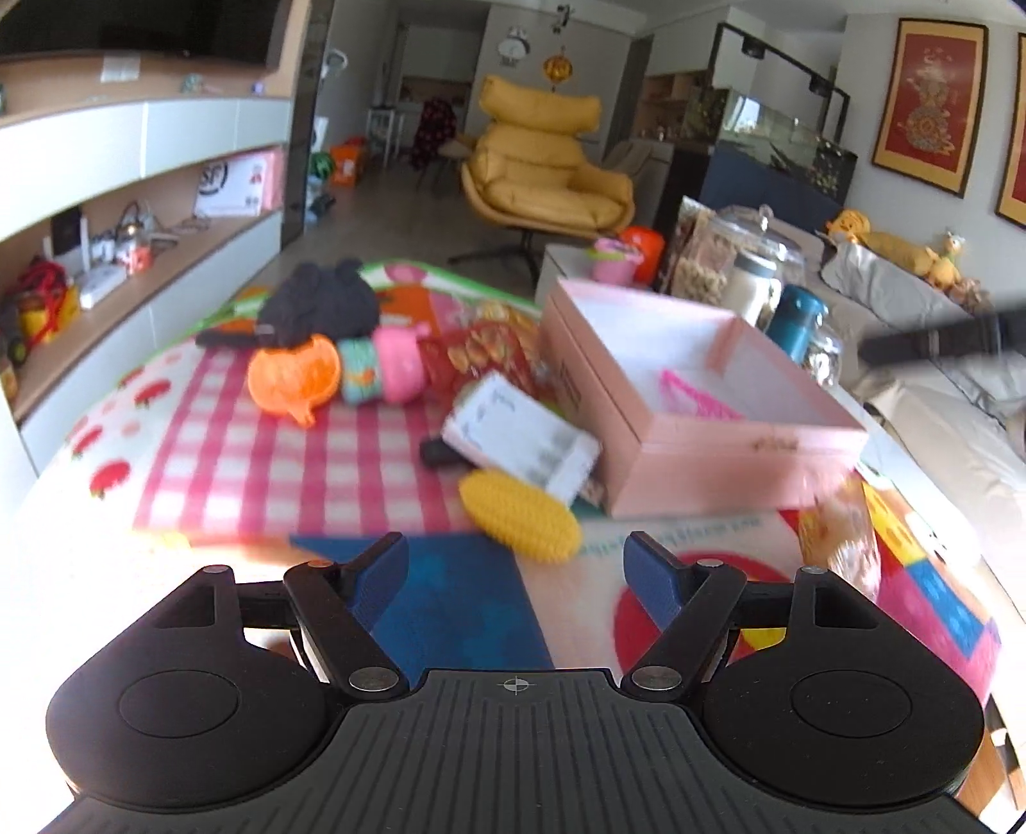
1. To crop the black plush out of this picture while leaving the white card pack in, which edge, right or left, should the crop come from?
left
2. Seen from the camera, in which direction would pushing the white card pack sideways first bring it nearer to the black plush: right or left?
left
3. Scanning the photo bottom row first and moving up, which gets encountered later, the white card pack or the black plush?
the black plush
